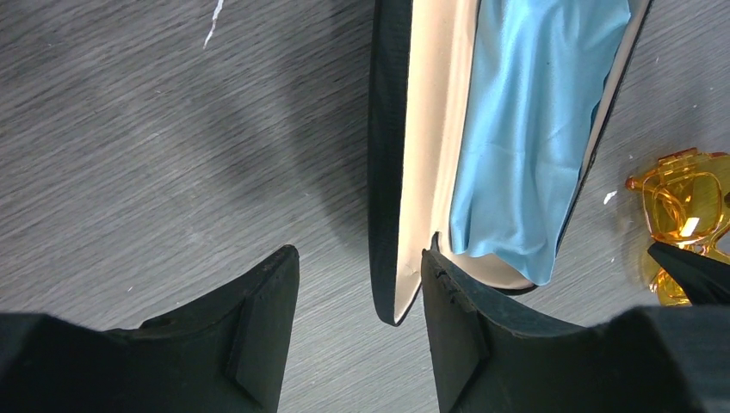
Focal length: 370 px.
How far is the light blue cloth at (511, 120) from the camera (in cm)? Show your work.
Actual span ≈ 4.8 cm
Edge pixels: (467, 107), (586, 143)
Apparent span = √((586 − 467)² + (143 − 107)²) = 124 px
Distance = focal length × actual span ÷ apparent span = 370 × 4.8 ÷ 124 = 14.3 cm
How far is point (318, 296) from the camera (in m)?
0.206
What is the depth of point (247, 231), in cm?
17.3
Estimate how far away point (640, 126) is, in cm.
21.2
